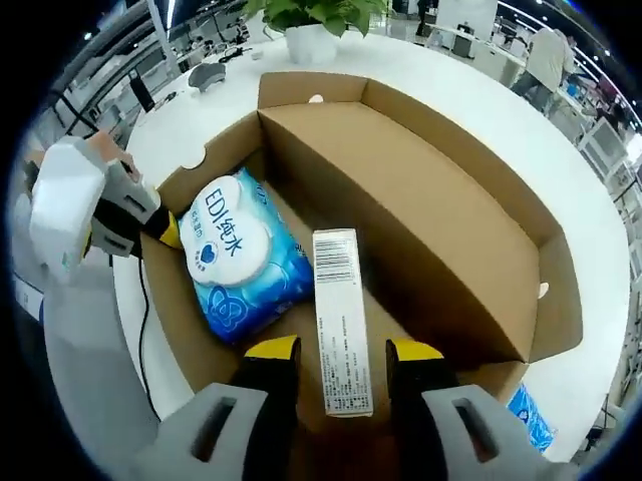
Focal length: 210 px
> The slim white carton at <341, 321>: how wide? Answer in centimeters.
Close to 2.7 centimeters.
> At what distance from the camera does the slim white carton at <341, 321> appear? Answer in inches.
Around 4.4 inches.
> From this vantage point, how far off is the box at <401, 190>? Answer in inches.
Approximately 4.9 inches.
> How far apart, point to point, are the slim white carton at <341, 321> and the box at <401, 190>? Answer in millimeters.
Approximately 86 millimeters.
